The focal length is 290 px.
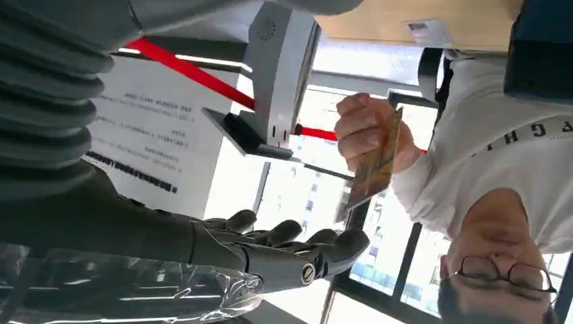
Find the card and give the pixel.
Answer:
[375, 162]

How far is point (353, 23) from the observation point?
46.5 cm

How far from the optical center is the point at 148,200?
332.9 centimetres

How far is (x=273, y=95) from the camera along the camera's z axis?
120.1cm

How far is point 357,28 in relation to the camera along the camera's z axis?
1.562 ft

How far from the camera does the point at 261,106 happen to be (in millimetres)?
1220
